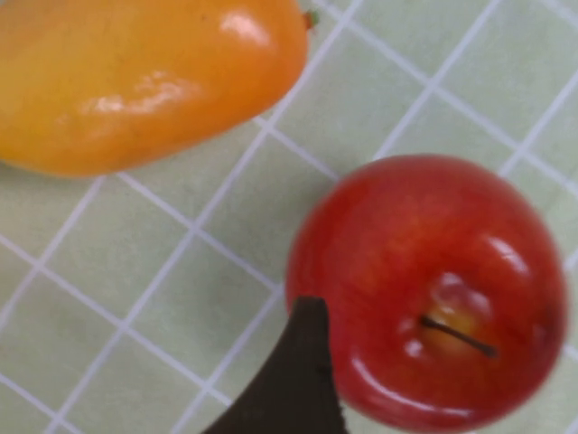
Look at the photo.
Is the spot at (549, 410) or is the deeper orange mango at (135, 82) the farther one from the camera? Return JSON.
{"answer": "spot at (549, 410)"}
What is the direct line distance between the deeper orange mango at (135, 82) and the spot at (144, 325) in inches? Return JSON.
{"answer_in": 3.7}
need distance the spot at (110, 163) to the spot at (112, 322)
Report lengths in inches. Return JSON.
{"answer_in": 2.7}
